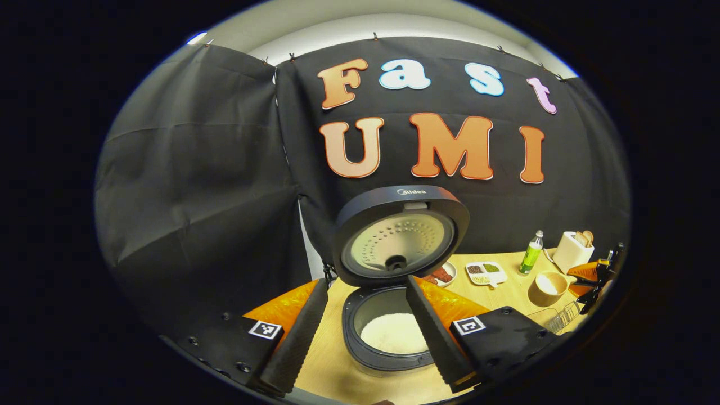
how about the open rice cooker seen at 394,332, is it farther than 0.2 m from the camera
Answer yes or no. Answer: yes
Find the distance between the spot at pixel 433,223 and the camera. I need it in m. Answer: 0.272 m
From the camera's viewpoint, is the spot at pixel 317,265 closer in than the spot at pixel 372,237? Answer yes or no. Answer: no
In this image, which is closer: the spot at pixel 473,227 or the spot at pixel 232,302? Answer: the spot at pixel 232,302
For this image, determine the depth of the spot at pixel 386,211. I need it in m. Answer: 0.227 m
